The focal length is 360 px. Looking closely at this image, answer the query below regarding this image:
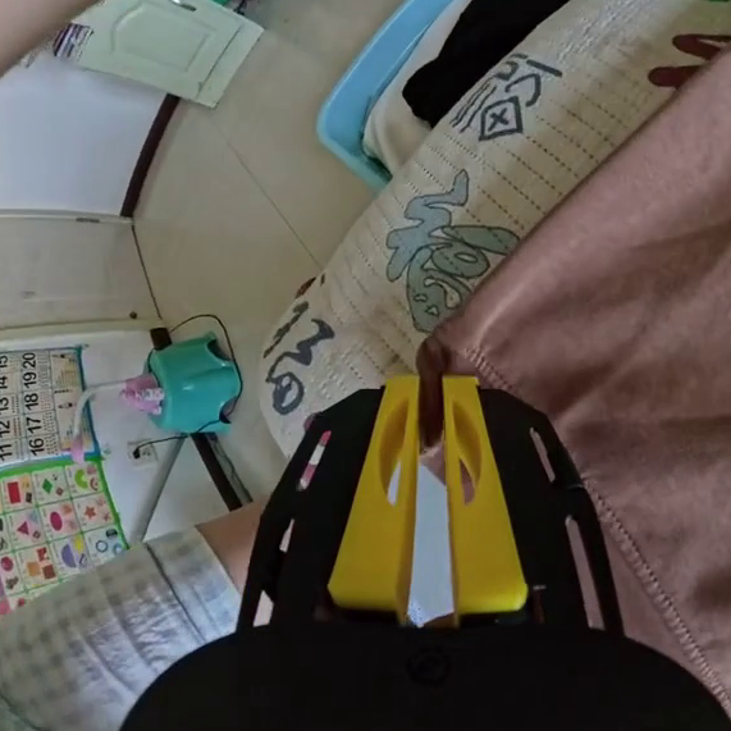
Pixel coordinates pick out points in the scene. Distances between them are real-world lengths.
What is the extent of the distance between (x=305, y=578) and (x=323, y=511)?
0.016 m

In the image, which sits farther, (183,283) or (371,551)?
(183,283)

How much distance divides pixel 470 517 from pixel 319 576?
33 mm

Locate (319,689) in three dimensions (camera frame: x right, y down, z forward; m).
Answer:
(-0.009, 0.047, 0.040)

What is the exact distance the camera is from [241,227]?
44.22 inches

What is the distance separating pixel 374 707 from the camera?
0.037 meters

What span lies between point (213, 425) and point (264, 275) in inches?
21.23

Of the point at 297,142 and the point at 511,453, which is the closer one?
the point at 511,453

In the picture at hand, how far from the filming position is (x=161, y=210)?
5.151 feet

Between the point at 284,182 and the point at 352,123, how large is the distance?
0.485 m

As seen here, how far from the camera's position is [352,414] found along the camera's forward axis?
0.101 m

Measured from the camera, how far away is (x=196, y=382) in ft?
3.590

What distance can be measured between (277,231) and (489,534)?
1074 mm

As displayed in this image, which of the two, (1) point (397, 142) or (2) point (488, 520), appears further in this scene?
(1) point (397, 142)

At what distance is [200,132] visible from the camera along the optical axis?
52.67 inches

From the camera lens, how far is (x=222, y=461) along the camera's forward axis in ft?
4.164

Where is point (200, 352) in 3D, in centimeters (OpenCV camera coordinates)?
(-54.7, -4.7, 114.2)

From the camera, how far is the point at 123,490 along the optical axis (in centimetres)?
103.2

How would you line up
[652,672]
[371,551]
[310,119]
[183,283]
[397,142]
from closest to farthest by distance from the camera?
[652,672], [371,551], [397,142], [310,119], [183,283]

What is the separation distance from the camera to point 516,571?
0.182 ft

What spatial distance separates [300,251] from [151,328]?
0.914 m

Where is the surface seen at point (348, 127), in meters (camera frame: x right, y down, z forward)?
(-0.045, -0.413, 0.558)

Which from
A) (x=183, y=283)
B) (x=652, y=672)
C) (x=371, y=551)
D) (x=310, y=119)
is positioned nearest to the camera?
(x=652, y=672)
